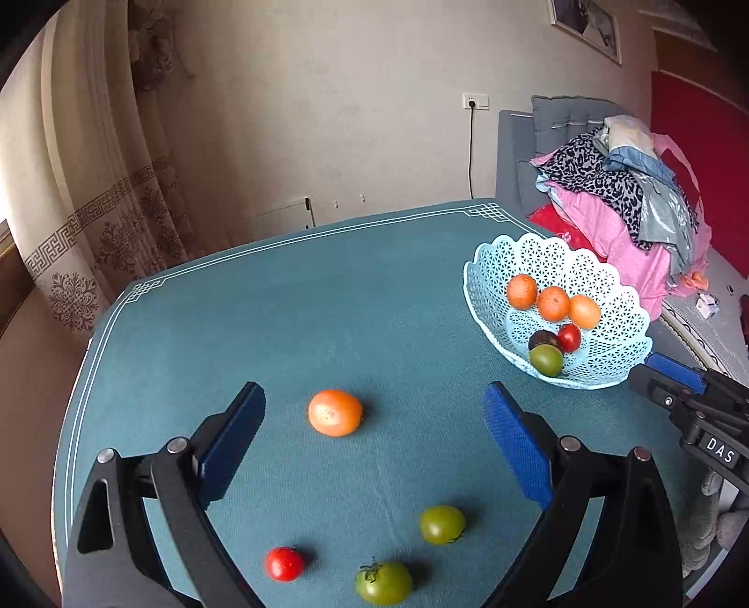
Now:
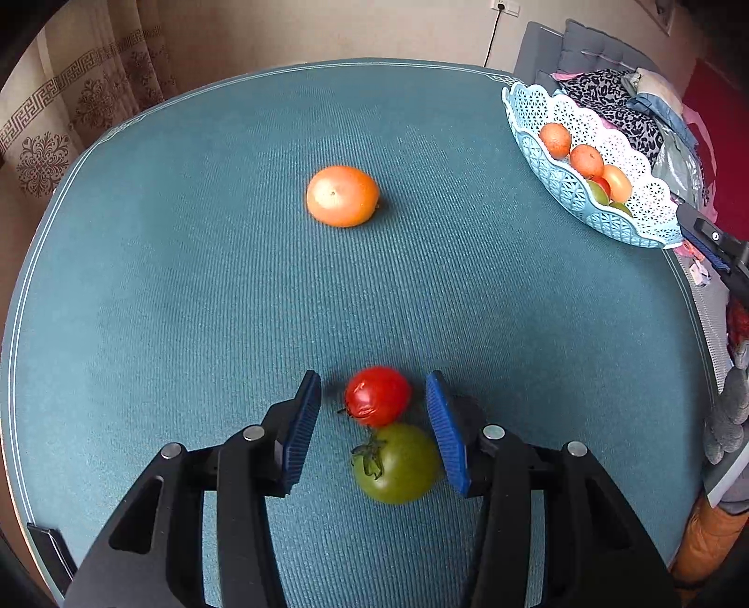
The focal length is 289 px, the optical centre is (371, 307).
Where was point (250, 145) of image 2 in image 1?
[260, 347]
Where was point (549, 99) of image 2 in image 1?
[515, 244]
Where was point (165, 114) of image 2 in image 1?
[182, 287]
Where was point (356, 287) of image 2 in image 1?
[351, 482]
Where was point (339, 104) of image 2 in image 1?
[330, 294]
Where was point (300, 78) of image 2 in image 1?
[295, 256]
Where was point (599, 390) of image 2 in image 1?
hidden
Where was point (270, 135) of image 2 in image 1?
[275, 337]
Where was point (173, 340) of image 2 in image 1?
[223, 512]
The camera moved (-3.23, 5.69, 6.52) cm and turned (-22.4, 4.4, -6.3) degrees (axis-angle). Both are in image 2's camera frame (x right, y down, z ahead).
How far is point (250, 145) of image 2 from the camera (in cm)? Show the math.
Match in image 1: (260, 347)
Lens distortion: too large to triangulate
Depth ≈ 20.4 cm
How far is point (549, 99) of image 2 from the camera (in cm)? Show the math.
Match in image 1: (515, 244)
Lens distortion: too large to triangulate
Depth ≈ 20.9 cm
